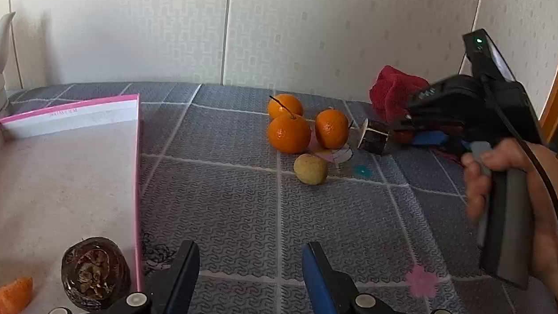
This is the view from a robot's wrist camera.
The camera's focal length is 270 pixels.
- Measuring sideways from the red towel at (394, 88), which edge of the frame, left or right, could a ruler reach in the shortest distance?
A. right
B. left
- A. right
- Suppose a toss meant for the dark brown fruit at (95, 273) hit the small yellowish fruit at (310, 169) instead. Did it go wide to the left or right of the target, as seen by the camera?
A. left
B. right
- B. right
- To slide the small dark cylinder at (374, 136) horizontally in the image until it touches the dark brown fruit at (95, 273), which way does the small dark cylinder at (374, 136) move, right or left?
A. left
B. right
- A. left
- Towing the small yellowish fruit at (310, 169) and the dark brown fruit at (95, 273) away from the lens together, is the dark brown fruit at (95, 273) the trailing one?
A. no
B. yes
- B. yes
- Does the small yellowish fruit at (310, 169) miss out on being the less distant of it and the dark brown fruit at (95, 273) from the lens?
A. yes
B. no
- A. yes
